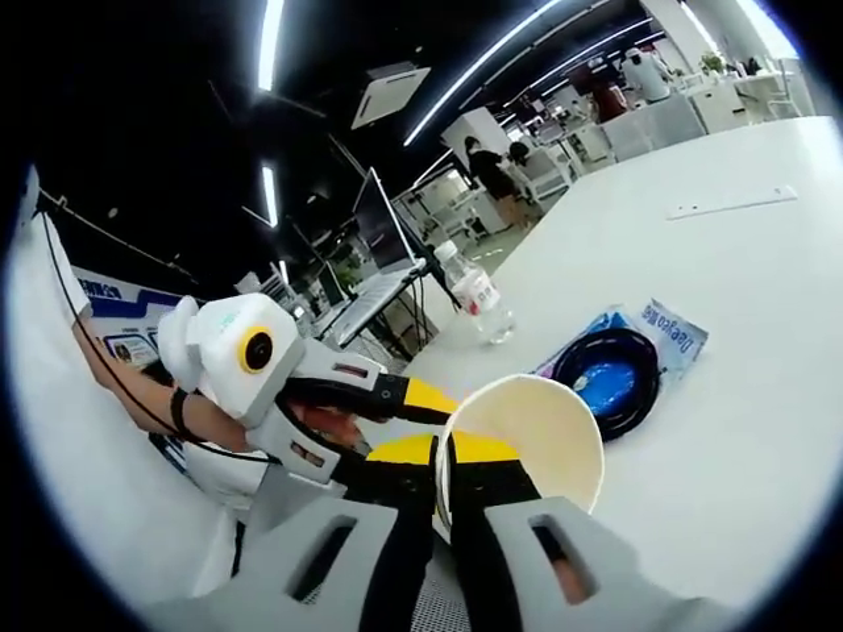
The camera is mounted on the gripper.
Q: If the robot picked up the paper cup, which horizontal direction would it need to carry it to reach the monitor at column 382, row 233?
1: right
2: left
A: 2
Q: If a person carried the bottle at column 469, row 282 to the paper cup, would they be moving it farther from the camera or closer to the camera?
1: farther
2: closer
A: 2
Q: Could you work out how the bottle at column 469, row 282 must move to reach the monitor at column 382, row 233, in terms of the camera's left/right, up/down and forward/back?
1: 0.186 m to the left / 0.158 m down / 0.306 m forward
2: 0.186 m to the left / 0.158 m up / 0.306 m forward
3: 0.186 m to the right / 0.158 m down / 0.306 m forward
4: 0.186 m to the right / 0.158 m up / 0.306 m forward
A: 2
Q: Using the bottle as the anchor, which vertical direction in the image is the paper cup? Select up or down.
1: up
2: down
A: 2
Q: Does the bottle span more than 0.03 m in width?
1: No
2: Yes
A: 2
